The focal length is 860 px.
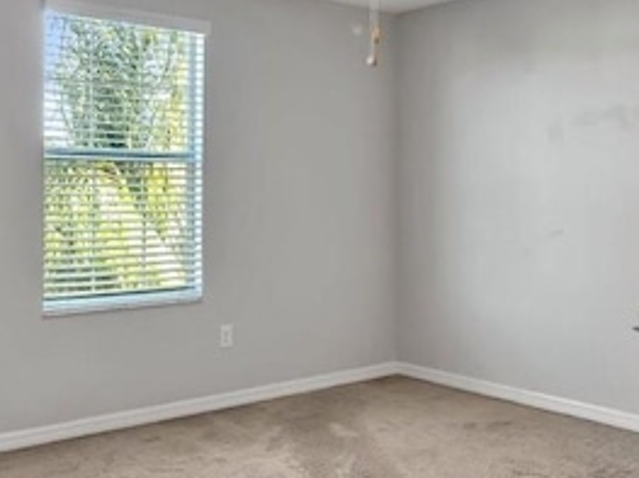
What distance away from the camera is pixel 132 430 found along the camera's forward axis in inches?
179

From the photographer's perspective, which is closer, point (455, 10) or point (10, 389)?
point (10, 389)

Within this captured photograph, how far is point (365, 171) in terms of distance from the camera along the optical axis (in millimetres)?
5698

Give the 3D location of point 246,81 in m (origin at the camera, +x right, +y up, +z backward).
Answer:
(-0.43, 0.93, -5.05)

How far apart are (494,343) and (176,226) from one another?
2046mm

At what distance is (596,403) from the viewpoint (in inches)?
185

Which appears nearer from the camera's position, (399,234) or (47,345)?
(47,345)

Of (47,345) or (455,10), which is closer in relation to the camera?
(47,345)

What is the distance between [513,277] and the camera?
5.15 metres

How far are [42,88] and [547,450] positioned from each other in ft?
10.0

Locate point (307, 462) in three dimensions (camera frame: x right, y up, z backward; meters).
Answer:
(-0.05, -1.03, -4.01)

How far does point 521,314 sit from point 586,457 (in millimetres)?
1208

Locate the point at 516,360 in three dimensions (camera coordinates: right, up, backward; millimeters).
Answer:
(1173, -720, -5142)

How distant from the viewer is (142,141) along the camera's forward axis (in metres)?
4.66

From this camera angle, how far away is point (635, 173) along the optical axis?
4.50m

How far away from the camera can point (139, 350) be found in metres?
4.69

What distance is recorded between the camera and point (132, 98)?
463 cm

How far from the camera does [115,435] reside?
4462 mm

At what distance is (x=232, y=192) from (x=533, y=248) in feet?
5.87

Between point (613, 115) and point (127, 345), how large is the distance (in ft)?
9.47

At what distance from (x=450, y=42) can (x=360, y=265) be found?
1563 millimetres
